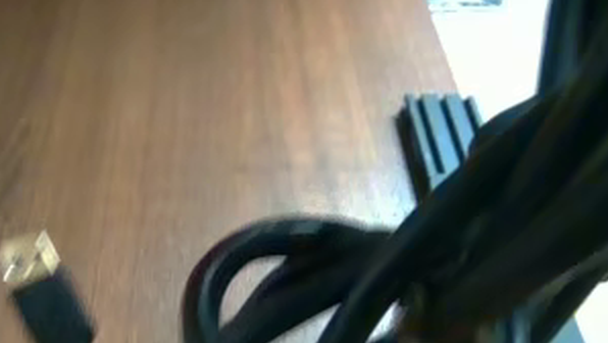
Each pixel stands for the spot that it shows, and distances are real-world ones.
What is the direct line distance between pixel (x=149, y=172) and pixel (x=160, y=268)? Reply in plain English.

Best guess: 94 millimetres.

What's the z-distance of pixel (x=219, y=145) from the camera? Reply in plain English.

It's about 555 millimetres away.

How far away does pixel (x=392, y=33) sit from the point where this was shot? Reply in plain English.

I'd estimate 684 millimetres.

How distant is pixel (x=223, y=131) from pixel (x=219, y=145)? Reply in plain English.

Roughly 17 millimetres.

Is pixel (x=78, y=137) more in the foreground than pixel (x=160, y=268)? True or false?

False.

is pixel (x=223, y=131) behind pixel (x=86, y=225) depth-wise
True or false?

True.

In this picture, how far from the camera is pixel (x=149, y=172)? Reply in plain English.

Roughly 527 millimetres.

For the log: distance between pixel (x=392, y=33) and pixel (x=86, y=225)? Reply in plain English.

Close to 364 millimetres.

